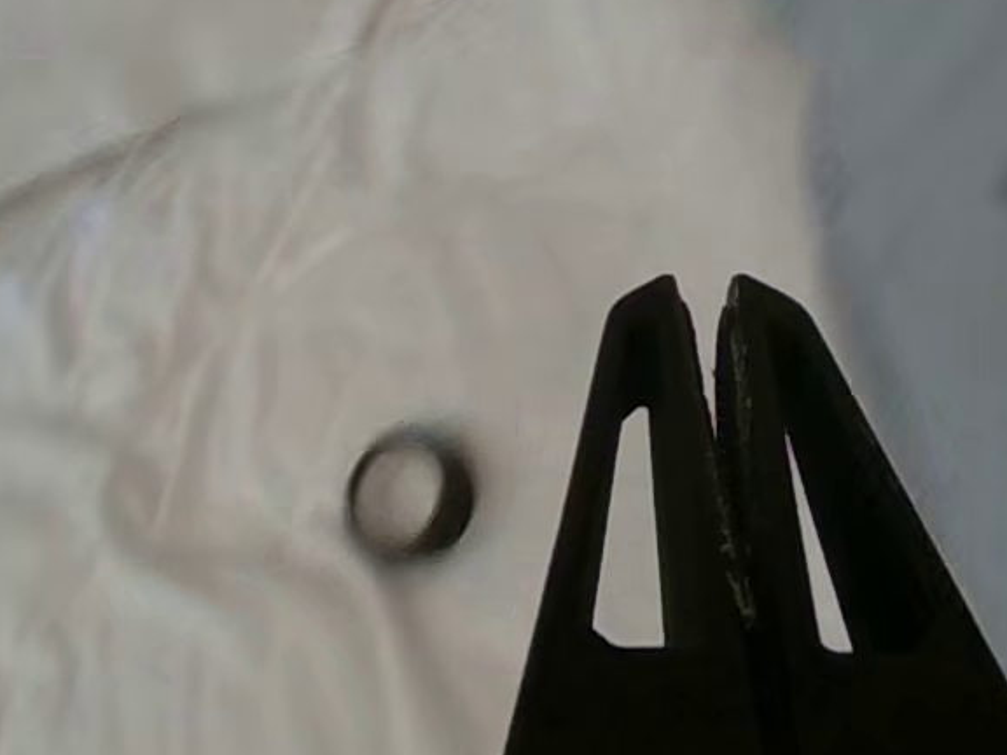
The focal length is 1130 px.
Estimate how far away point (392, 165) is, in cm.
57.9
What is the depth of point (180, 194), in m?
0.630
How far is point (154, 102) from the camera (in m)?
0.634
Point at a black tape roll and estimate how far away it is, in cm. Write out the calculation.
Location: (409, 491)
Endpoints: (410, 425), (410, 563)
Apparent size = 563 - 425 = 138 px
Real size: about 5.8 cm
Distance = focal length * real size / apparent size = 1130 * 5.8 / 138 = 47.5 cm
